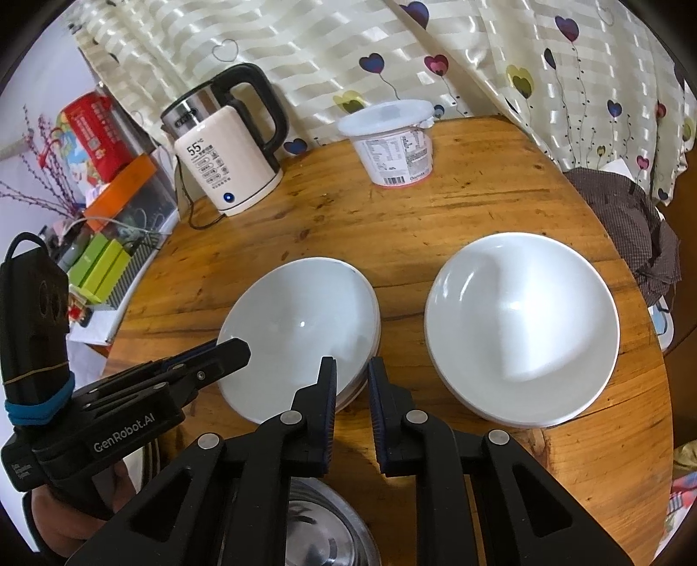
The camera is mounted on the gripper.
Which has the larger distance to the camera, the point at (332, 461) or the point at (375, 190)? Answer: point at (375, 190)
Which has the larger distance to the camera, the point at (265, 116) or the point at (428, 251)? Answer: point at (265, 116)
Which has the larger distance to the camera, the point at (529, 379) or the point at (431, 451)? Answer: point at (529, 379)
The point at (485, 395) is how far from the camera? [inches] No need to be exact. Digits only. Answer: 4
I need the actual distance from the point at (428, 251) to the point at (332, 461), not the on-screen one. [inches] No need to be exact. Digits only. Answer: 7
